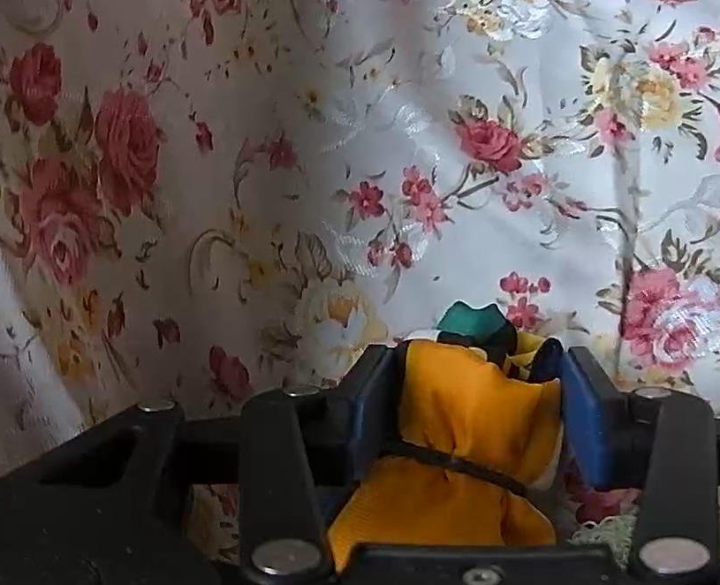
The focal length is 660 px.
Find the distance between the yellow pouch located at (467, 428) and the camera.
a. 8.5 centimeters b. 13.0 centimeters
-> b
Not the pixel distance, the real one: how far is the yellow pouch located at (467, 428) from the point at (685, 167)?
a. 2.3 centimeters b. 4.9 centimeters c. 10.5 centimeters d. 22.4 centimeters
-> c
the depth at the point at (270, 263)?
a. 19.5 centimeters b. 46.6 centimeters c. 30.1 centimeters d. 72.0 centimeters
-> a
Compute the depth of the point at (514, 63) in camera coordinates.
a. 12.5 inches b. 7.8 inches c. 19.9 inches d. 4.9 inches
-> b
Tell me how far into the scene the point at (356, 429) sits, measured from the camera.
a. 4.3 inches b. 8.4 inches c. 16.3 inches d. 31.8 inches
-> a
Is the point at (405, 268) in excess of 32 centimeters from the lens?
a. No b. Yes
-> a
